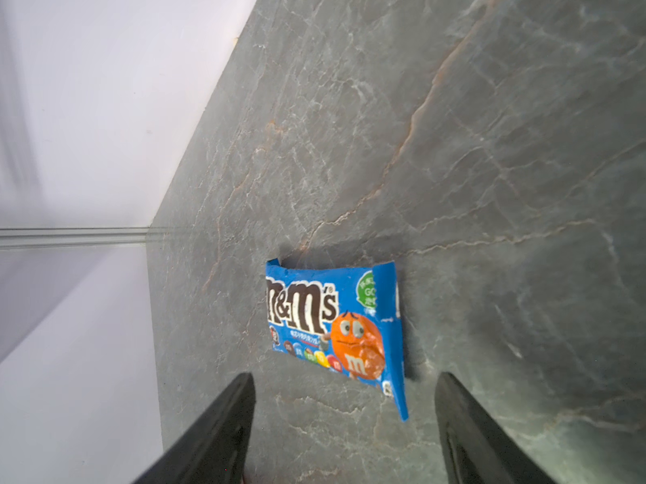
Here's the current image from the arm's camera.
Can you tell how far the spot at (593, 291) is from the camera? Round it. Around 8 cm.
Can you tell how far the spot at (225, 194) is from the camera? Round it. Around 30 cm.
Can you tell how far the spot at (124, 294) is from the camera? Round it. Around 70 cm.
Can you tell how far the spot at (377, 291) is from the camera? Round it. Around 12 cm.
